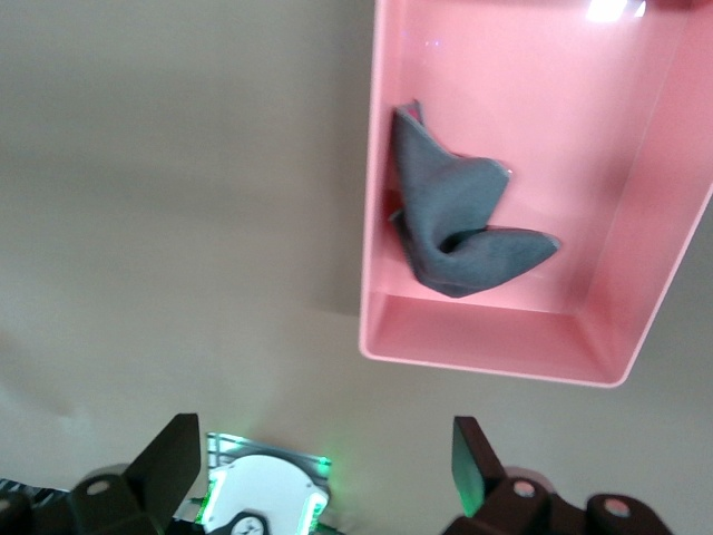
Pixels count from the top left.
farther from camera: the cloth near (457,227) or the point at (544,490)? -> the cloth near (457,227)
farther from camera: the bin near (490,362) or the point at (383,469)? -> the point at (383,469)
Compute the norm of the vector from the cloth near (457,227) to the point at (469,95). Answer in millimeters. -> 117 millimeters
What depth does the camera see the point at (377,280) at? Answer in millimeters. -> 434 millimeters
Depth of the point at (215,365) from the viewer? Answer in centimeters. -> 58.6 centimeters
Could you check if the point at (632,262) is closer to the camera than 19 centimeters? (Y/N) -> N
